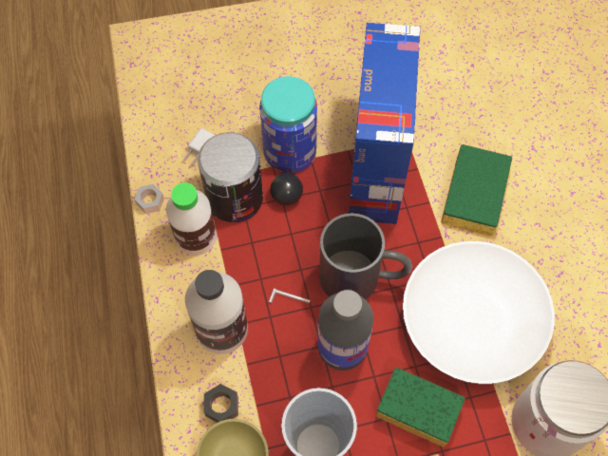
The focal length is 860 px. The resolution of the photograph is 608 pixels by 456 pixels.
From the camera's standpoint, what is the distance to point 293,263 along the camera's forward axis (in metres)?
1.096

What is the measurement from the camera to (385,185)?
1.027 m

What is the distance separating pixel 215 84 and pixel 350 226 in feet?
1.063

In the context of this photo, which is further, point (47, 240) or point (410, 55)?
point (47, 240)

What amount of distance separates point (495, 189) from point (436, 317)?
0.605ft

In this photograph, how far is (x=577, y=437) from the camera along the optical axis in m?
0.891

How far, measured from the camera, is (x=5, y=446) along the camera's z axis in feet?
5.283

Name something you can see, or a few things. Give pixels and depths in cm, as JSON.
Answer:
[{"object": "bottle", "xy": [217, 312], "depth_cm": 94.0}]

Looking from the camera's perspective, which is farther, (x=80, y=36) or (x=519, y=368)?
(x=80, y=36)

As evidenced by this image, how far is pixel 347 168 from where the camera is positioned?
1.154m

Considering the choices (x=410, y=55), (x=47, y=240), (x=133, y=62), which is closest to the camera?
(x=410, y=55)

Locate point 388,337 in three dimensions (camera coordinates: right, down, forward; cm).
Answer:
(10.2, 13.4, 105.3)

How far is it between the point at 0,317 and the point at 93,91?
0.552 meters

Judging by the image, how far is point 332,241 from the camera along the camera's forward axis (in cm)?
105.5

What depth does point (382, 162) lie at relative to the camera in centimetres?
97.9

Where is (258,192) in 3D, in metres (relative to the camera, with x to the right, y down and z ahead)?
(-0.057, -0.045, 1.087)

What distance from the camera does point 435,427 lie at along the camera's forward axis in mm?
975

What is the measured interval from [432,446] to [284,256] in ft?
0.966
